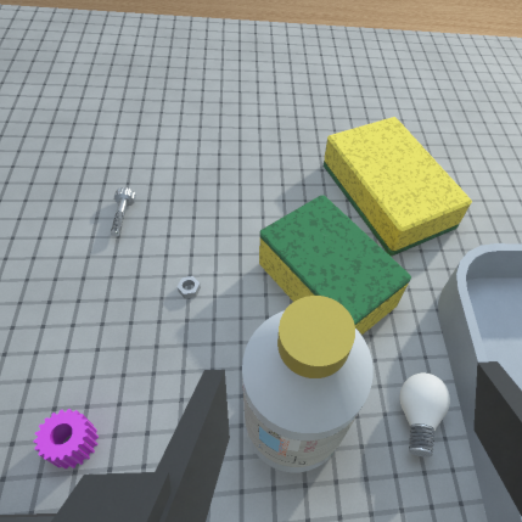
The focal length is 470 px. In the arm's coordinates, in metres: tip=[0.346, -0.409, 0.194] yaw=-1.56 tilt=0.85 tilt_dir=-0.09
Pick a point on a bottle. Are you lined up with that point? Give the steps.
Bottle: at (304, 383)
Going straight down, the gripper lands at: (308, 482)
Gap right in the picture ≈ -0.011 m
Gap up in the picture ≈ 0.019 m
Picture right, in the arm's axes = (cos(yaw), sin(yaw)) = (cos(-1.56), sin(-1.56)) = (0.011, -1.000)
Picture up, in the arm's axes = (-sin(yaw), cos(yaw)) = (1.000, 0.011)
Move = gap right × picture right + gap up × picture up = -0.011 × (0.011, -1.000) + 0.019 × (1.000, 0.011) = (0.019, 0.011) m
New position = tip + move = (0.346, -0.409) + (0.019, 0.011) = (0.365, -0.398) m
Distance to move = √(0.019² + 0.011²) = 0.022 m
Lined up (within 0.02 m)? 0.022 ≥ 0.02, so no
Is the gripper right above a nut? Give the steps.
Nut: at (185, 284)
Going straight down, the gripper lands at: (308, 482)
Gap right in the picture ≈ -0.084 m
Gap up in the picture ≈ 0.123 m
Picture right, in the arm's axes = (cos(yaw), sin(yaw)) = (cos(-1.56), sin(-1.56)) = (0.011, -1.000)
Picture up, in the arm's axes = (-sin(yaw), cos(yaw)) = (1.000, 0.011)
Move = gap right × picture right + gap up × picture up = -0.084 × (0.011, -1.000) + 0.123 × (1.000, 0.011) = (0.122, 0.085) m
New position = tip + move = (0.346, -0.409) + (0.122, 0.085) = (0.468, -0.324) m
Distance to move = √(0.122² + 0.085²) = 0.149 m
Lined up (within 0.02 m)? 0.149 ≥ 0.02, so no
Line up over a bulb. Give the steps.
Bulb: at (424, 410)
Going straight down, the gripper lands at: (308, 482)
Gap right in the picture ≈ 0.064 m
Gap up in the picture ≈ 0.032 m
Picture right, in the arm's axes = (cos(yaw), sin(yaw)) = (cos(-1.56), sin(-1.56)) = (0.011, -1.000)
Picture up, in the arm's axes = (-sin(yaw), cos(yaw)) = (1.000, 0.011)
Move = gap right × picture right + gap up × picture up = 0.064 × (0.011, -1.000) + 0.032 × (1.000, 0.011) = (0.033, -0.064) m
New position = tip + move = (0.346, -0.409) + (0.033, -0.064) = (0.379, -0.473) m
Distance to move = √(0.033² + (-0.064)²) = 0.072 m
Lined up before the move (within 0.02 m)? 0.072 ≥ 0.02, so no
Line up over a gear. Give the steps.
Gear: at (60, 433)
Going straight down, the gripper lands at: (308, 482)
Gap right in the picture ≈ -0.133 m
Gap up in the picture ≈ 0.023 m
Picture right, in the arm's axes = (cos(yaw), sin(yaw)) = (cos(-1.56), sin(-1.56)) = (0.011, -1.000)
Picture up, in the arm's axes = (-sin(yaw), cos(yaw)) = (1.000, 0.011)
Move = gap right × picture right + gap up × picture up = -0.133 × (0.011, -1.000) + 0.023 × (1.000, 0.011) = (0.022, 0.133) m
New position = tip + move = (0.346, -0.409) + (0.022, 0.133) = (0.368, -0.276) m
Distance to move = √(0.022² + 0.133²) = 0.135 m
Lined up before the move (within 0.02 m)? 0.135 ≥ 0.02, so no
